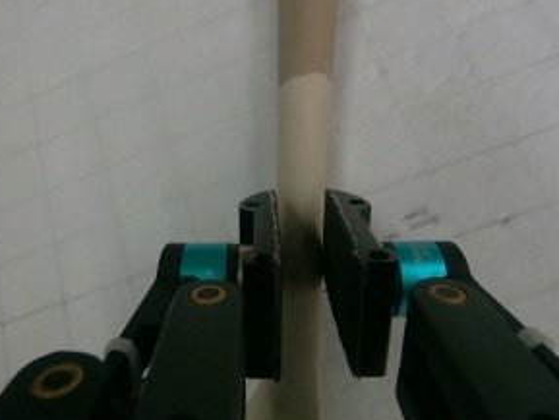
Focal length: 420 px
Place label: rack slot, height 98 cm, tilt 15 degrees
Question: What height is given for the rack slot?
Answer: 98 cm

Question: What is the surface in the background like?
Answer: A whitish surface with grid lines

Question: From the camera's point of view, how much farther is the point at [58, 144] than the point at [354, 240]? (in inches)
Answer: roughly 2.6 inches

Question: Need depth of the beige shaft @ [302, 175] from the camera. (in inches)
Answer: roughly 3.9 inches

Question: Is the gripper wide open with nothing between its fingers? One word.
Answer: No

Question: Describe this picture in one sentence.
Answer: A black gripper with teal bands has its two fingers on either side of a beige rod, above a pale surface marked with grid lines.

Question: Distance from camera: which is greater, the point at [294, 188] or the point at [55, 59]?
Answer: the point at [55, 59]

